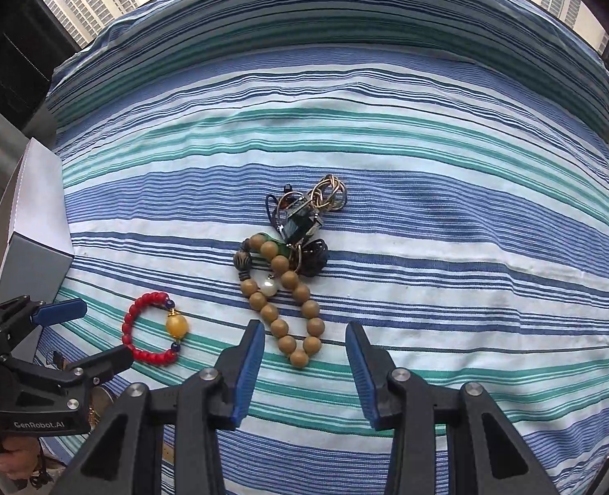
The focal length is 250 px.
Q1. Say how much deeper the spot at pixel (326,247) sits than the spot at pixel (486,394). No need to be exact. Reply in plain English.
A1. Along the optical axis, the spot at pixel (326,247) is offset behind the spot at pixel (486,394) by 94 mm.

Q2. Say how much deeper the spot at pixel (240,113) sits than the spot at pixel (480,370). No need to be exact. Reply in plain English.
A2. Along the optical axis, the spot at pixel (240,113) is offset behind the spot at pixel (480,370) by 92 mm.

Q3. Say how much deeper the spot at pixel (144,246) sits than the spot at pixel (324,242). No need to be exact. Reply in plain English.
A3. Along the optical axis, the spot at pixel (144,246) is offset behind the spot at pixel (324,242) by 34 mm.

Q4. What's the distance to the spot at pixel (336,227) from the camera position? No need to be exact. Reply in plain English.
A4. Looking through the camera, the spot at pixel (336,227) is about 165 mm away.

Q5. need distance the spot at pixel (326,247) to the spot at pixel (480,370)
No need to be exact. Reply in plain English.
A5. A straight line from the spot at pixel (326,247) to the spot at pixel (480,370) would be 133 mm long.

